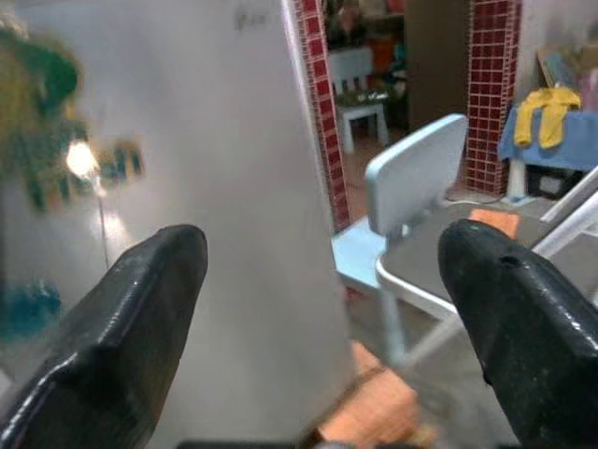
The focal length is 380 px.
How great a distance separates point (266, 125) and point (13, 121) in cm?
26.1

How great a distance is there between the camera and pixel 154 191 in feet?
1.347

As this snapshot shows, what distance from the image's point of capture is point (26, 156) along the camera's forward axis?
0.333 m

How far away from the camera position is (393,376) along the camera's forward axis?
80.5 cm

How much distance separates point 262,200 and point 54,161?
9.34 inches

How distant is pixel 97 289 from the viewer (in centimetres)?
6.9

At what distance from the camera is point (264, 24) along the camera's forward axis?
44.9 cm

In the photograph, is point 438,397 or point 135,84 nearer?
point 135,84

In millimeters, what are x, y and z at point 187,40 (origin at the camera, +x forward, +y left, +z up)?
(397, 119, 195)

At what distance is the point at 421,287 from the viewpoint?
0.733 metres

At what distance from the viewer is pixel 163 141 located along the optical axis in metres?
0.404

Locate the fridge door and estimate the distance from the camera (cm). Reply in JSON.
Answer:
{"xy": [248, 206], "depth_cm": 49.4}

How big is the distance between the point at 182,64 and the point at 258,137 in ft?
0.402

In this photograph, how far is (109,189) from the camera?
0.381 meters

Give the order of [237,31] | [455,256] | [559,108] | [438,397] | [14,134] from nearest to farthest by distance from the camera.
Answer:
[455,256]
[14,134]
[237,31]
[438,397]
[559,108]

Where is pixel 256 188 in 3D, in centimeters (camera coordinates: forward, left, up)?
(49.5, 5.8, 4.8)

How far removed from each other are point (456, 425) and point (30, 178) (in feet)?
3.106

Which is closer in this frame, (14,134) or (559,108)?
(14,134)
